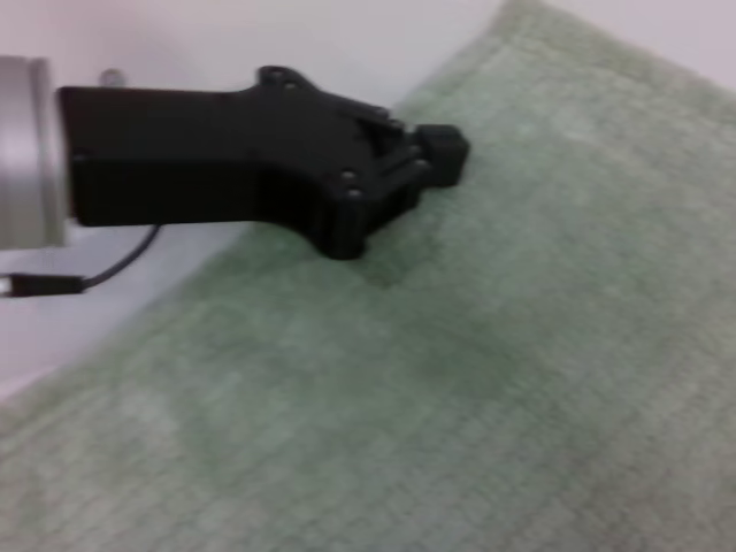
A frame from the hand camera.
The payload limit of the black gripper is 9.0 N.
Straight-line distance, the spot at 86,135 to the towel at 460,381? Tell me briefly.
Roughly 5.5 in in a straight line.
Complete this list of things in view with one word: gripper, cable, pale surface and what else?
Cloth
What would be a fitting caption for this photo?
A black robotic gripper reaches over a soft green cloth on a pale surface.
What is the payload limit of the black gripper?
9.0 N
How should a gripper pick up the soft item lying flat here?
Pinch it gently at an edge or corner and lift slowly so it doesn't snag.
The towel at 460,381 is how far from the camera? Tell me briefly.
Maybe 9.3 in.
